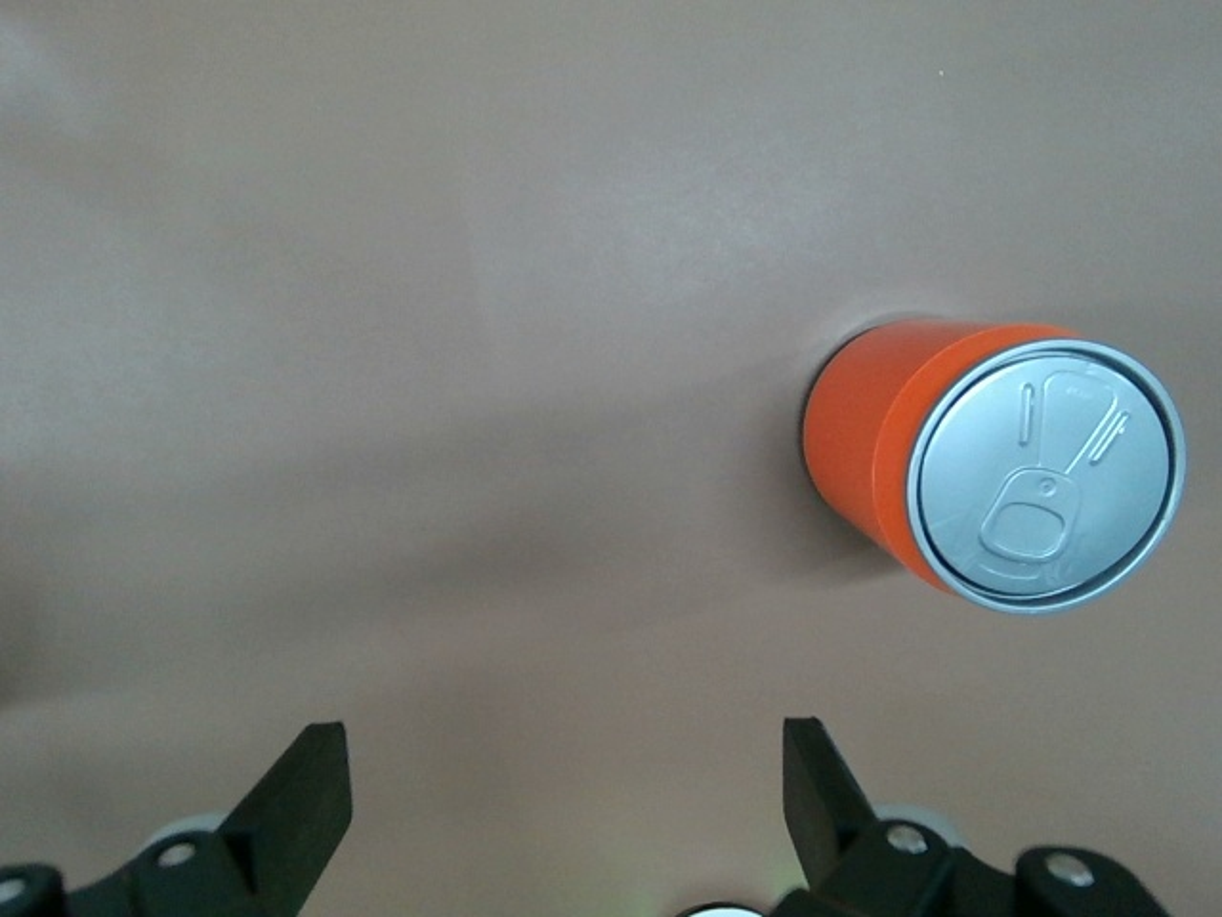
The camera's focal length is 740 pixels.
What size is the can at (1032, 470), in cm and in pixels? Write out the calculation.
Actual size ≈ 24.8 cm
Edge pixels: (816, 380), (1166, 526)
Size in pixels = √((1166 − 816)² + (526 − 380)²) = 379 px
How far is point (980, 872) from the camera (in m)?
0.105
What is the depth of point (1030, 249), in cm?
58.9
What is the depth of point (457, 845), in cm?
70.5
